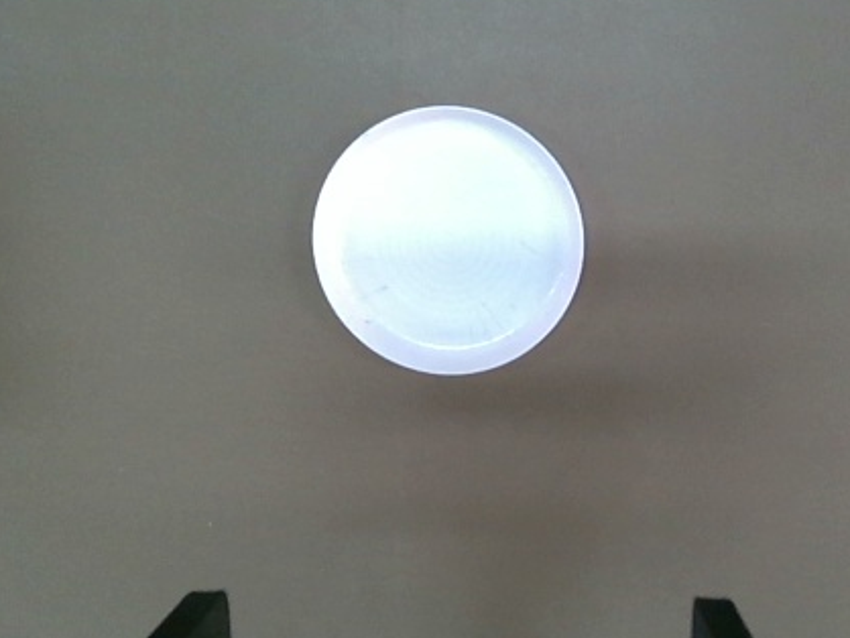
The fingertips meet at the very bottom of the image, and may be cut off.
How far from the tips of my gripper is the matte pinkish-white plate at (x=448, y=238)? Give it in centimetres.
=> 41.0
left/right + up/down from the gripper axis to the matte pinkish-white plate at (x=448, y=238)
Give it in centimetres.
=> 3.5 left / 7.8 up
